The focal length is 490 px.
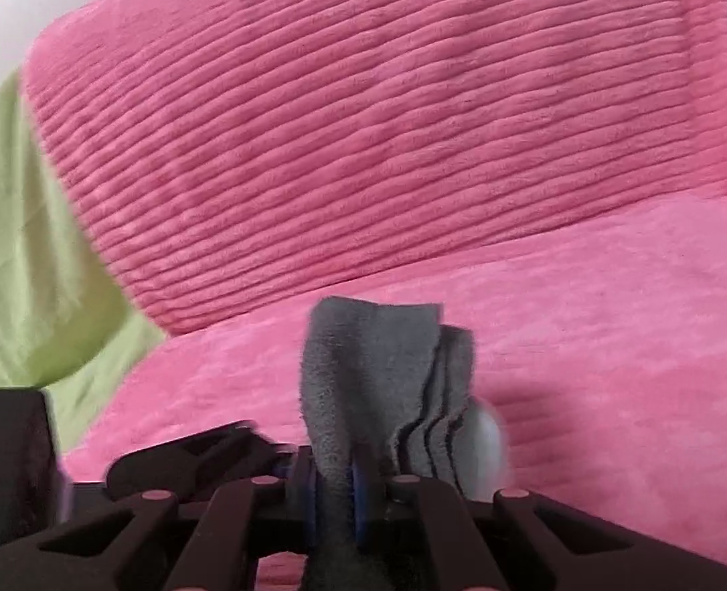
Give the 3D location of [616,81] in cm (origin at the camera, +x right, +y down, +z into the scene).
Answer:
(22.7, -19.4, 38.1)

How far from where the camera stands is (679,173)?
1.332ft

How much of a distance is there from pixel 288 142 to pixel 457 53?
0.165m

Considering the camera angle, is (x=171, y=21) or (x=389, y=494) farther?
(x=171, y=21)

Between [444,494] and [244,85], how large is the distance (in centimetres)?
40.2

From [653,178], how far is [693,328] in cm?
20.9

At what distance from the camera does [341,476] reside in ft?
0.371

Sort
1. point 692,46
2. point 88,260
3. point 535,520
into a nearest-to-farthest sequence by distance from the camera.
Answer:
1. point 535,520
2. point 692,46
3. point 88,260

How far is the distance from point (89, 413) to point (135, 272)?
17.7 centimetres

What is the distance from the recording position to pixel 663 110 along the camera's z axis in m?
0.388

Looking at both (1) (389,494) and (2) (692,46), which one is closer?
(1) (389,494)

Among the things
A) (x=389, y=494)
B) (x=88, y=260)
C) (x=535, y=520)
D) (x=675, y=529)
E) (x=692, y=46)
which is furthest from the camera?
(x=88, y=260)

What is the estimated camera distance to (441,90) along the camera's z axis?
39.6 centimetres

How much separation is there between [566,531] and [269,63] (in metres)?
0.416

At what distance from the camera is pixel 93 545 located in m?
0.064

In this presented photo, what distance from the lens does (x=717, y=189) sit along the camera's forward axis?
390 mm

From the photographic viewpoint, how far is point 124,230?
0.472 metres

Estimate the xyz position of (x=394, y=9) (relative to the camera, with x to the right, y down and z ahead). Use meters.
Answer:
(0.029, -0.242, 0.376)

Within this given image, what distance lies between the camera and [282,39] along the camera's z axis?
38.8 centimetres

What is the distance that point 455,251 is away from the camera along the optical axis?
0.459m

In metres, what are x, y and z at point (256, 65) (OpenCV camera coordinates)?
(-0.089, -0.200, 0.396)

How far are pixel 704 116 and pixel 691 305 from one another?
225mm

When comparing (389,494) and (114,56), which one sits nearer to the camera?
(389,494)
